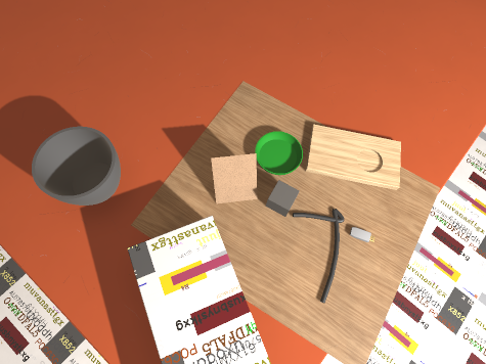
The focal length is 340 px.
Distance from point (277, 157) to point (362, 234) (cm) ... 16.3
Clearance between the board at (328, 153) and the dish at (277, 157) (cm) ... 1.0
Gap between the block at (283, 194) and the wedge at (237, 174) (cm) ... 1.5
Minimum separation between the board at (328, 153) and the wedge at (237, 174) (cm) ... 7.8
